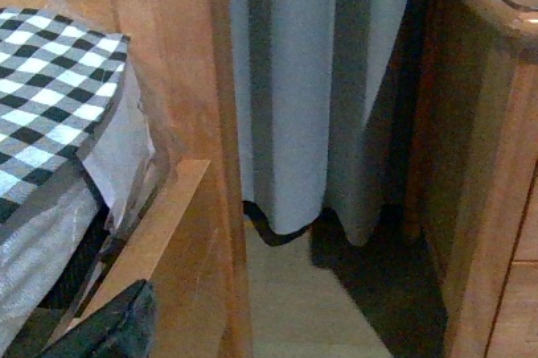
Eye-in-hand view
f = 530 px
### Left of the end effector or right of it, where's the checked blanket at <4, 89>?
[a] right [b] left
[b] left

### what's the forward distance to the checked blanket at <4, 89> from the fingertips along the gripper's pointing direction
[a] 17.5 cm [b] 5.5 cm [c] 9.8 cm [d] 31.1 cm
[a] 17.5 cm

